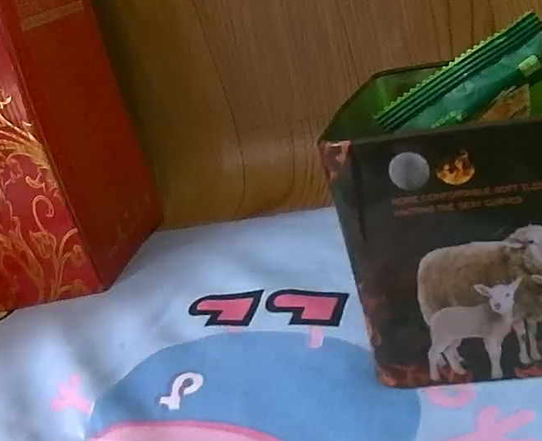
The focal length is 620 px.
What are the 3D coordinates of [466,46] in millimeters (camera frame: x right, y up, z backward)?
(109, 105, -340)

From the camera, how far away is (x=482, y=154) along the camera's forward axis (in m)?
0.15

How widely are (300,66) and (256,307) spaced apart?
0.560 feet

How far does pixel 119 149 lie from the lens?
378 millimetres

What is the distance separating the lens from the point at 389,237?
170 millimetres

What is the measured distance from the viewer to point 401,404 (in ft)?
0.59

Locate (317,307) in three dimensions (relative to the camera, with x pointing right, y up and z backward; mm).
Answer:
(19, -36, -251)

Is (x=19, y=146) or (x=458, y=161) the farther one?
(x=19, y=146)

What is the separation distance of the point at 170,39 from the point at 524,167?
285mm

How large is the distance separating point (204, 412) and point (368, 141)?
0.11 m

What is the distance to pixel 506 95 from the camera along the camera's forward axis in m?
0.21

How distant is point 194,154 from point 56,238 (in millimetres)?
118

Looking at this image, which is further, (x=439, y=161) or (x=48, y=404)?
(x=48, y=404)

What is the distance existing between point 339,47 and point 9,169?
0.20 meters

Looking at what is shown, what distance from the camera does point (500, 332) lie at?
6.73 inches

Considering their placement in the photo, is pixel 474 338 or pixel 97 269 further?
pixel 97 269

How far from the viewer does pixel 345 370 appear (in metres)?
0.21

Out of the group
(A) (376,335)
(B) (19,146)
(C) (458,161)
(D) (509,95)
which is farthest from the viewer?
(B) (19,146)

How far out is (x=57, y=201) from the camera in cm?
32.4

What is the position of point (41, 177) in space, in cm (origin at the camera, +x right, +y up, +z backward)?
(-12.4, 2.7, -31.9)

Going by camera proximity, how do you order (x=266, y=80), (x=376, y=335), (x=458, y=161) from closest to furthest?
(x=458, y=161) → (x=376, y=335) → (x=266, y=80)

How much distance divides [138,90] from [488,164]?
298 millimetres

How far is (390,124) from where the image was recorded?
0.737 feet
